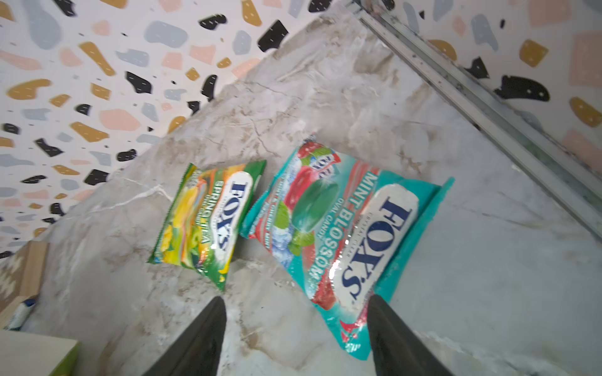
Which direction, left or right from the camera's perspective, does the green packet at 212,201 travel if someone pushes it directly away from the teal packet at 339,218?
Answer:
left
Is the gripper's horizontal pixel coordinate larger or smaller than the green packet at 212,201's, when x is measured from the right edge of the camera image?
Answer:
smaller
